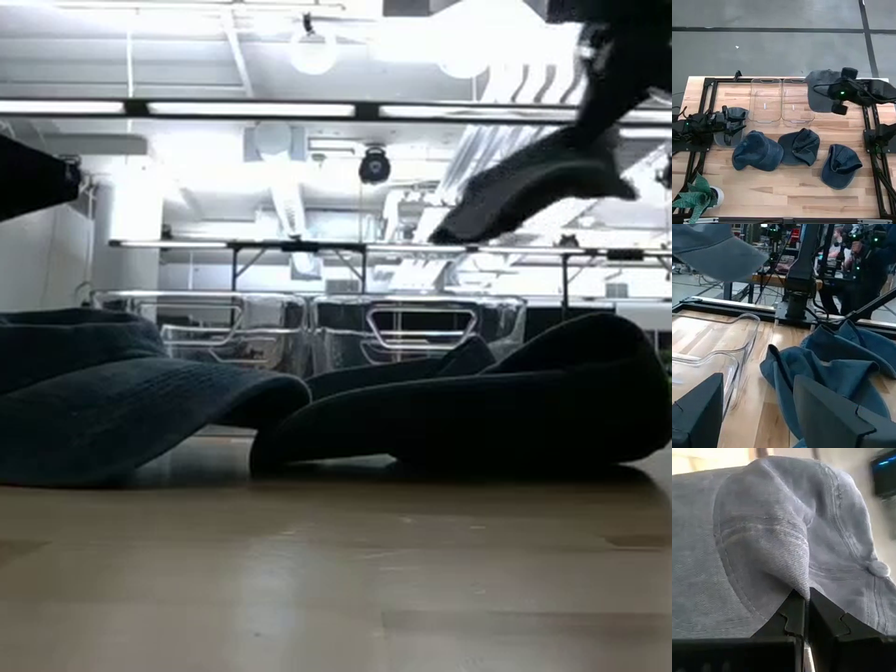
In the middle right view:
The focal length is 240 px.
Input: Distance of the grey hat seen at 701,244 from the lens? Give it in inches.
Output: 14.6
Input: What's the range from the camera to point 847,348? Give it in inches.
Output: 20.2
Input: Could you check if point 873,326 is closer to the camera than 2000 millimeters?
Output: yes
